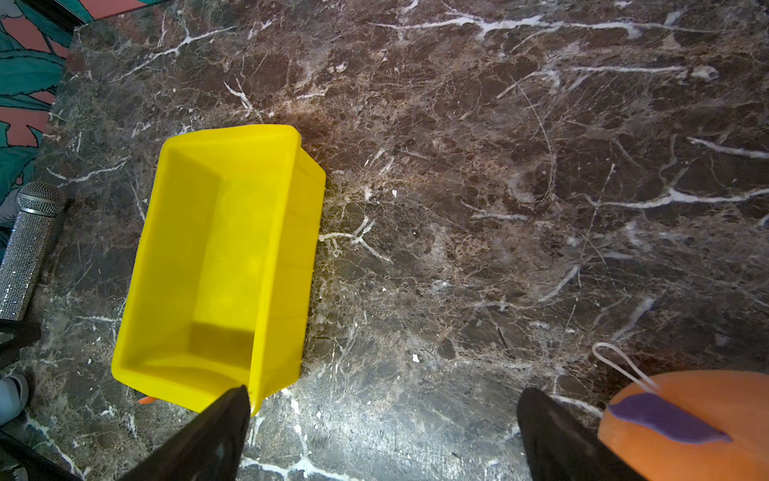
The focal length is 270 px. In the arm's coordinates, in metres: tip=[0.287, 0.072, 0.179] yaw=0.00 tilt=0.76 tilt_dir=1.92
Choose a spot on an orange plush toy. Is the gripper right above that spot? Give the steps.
Orange plush toy: pixel (685, 425)
Spot straight below the gripper: (433, 350)
Offset right in the picture ≈ 0.127 m
Offset up in the picture ≈ -0.020 m
Picture right, in the arm's axes = (cos(yaw), sin(yaw)) = (cos(0.00), sin(0.00)) = (1.000, 0.000)
Picture up, in the arm's axes = (-sin(yaw), cos(yaw)) = (0.000, 1.000)
Move = offset right × picture right + offset up × picture up = 0.127 × (1.000, 0.000) + (-0.020) × (0.000, 1.000) = (0.127, -0.020) m
Target = tip + move = (0.287, 0.072) + (0.127, -0.020) = (0.414, 0.052) m
Length of the move = √(0.127² + (-0.020)²) = 0.129 m
Lined up (within 0.02 m)? 0.129 ≥ 0.02, so no
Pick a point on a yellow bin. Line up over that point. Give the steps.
Yellow bin: pixel (212, 329)
Spot straight below the gripper: (433, 350)
Offset right in the picture ≈ -0.255 m
Offset up in the picture ≈ 0.015 m
Picture right, in the arm's axes = (cos(yaw), sin(yaw)) = (cos(0.00), sin(0.00)) = (1.000, 0.000)
Picture up, in the arm's axes = (-sin(yaw), cos(yaw)) = (0.000, 1.000)
Move = offset right × picture right + offset up × picture up = -0.255 × (1.000, 0.000) + 0.015 × (0.000, 1.000) = (-0.255, 0.015) m
Target = tip + move = (0.287, 0.072) + (-0.255, 0.015) = (0.032, 0.087) m
Length of the move = √((-0.255)² + 0.015²) = 0.255 m
Lined up before moving (within 0.02 m)? 0.255 ≥ 0.02, so no
